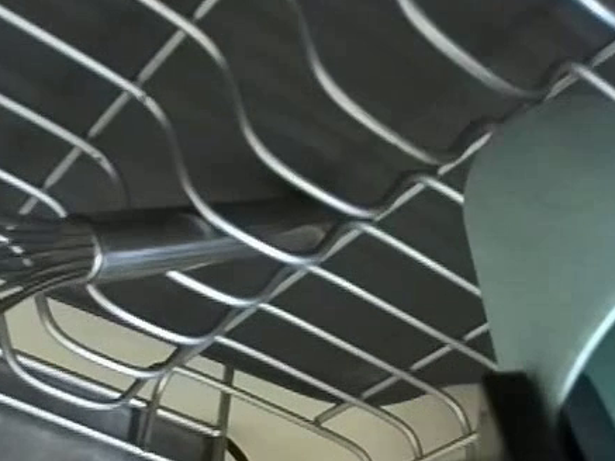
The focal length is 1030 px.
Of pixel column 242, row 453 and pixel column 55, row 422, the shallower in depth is pixel column 55, row 422.
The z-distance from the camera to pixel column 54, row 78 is 0.32 meters.
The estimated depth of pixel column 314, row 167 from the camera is 0.33 meters.
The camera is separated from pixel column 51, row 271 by 0.27 meters.
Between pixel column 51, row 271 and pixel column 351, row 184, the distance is 0.11 meters.
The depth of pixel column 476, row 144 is 0.32 meters.
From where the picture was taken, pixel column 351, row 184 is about 0.34 meters away.
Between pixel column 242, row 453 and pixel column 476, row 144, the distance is 0.21 meters.
